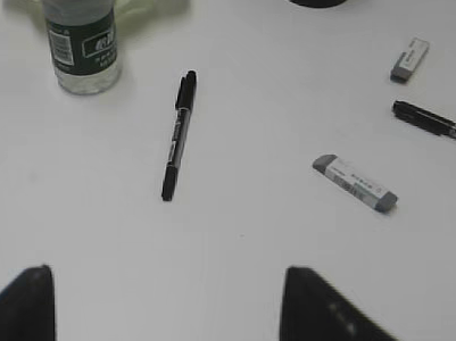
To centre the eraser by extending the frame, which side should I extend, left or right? Right.
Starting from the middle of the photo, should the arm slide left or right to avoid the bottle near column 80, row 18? Right.
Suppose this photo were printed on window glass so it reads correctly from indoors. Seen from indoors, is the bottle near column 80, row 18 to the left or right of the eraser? Left.
